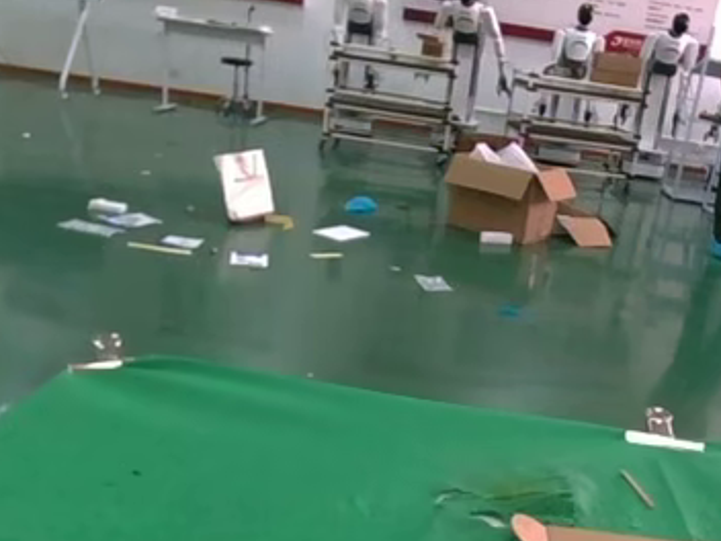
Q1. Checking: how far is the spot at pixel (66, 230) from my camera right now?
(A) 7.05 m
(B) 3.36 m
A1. B

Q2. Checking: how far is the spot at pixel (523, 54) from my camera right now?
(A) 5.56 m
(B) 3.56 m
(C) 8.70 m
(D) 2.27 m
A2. A

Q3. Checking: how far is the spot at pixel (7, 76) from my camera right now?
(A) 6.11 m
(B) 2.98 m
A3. A

